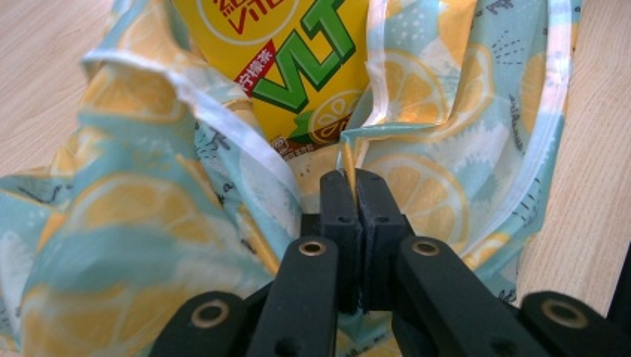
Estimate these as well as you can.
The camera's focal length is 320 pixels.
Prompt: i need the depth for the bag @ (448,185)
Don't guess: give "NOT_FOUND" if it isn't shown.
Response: 0.109m.

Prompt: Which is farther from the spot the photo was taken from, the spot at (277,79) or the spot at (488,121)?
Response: The spot at (277,79).

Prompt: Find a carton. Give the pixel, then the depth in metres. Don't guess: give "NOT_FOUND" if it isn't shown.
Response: (289,67), 0.138m

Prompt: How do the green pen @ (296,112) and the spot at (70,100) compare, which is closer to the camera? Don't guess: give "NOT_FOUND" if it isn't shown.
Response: NOT_FOUND

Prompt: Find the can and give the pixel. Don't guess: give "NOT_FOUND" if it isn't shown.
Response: NOT_FOUND

